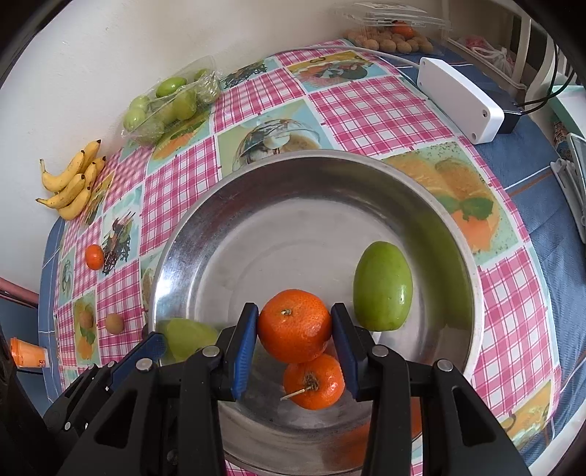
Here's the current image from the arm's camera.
**Question:** In a mirror-image copy of this picture, where would the brown round kiwi-like fruit at x=114, y=324 be relative to the large orange mandarin at x=293, y=326: left or right?
1: left
2: right
**Answer:** 2: right

**Question:** If someone looked at this image through the back of the sheet, on which side of the brown round kiwi-like fruit at x=114, y=324 would they see the tangerine at x=318, y=375, right or left?
1: right
2: left
**Answer:** 2: left

